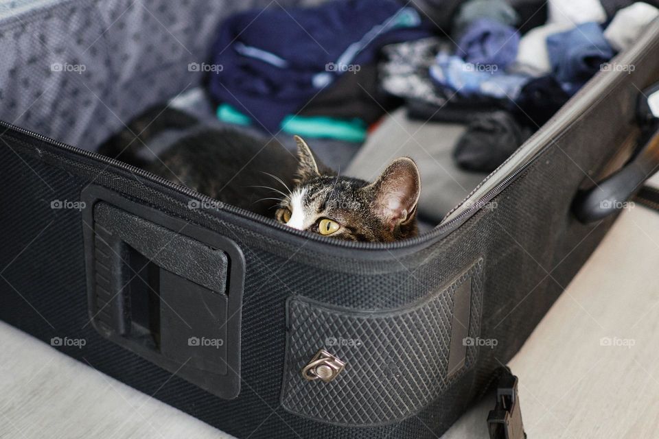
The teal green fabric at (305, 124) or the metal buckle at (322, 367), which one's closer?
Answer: The metal buckle is nearer.
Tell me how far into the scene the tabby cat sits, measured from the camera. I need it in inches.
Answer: That's 38.9 inches.
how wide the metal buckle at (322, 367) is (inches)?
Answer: About 1.0 inches across.
